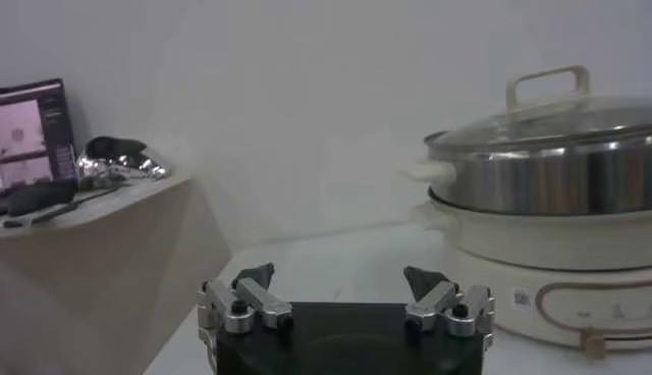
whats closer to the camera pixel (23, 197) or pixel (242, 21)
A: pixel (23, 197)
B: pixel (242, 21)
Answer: A
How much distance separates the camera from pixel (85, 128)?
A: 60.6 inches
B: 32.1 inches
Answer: B
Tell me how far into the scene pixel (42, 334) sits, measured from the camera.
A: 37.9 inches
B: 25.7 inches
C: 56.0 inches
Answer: A
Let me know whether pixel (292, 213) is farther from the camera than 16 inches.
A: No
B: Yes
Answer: B
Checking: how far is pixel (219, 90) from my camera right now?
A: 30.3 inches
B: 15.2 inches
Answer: A
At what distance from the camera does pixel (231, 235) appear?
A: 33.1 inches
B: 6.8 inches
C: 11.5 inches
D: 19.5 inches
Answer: A
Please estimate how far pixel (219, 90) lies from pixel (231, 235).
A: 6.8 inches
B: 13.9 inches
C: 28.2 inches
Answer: B
